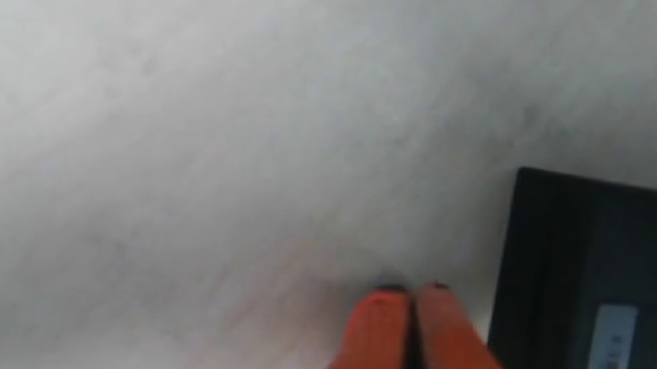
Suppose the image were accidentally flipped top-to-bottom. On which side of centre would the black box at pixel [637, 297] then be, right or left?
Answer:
right
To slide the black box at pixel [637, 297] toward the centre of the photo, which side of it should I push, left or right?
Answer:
right
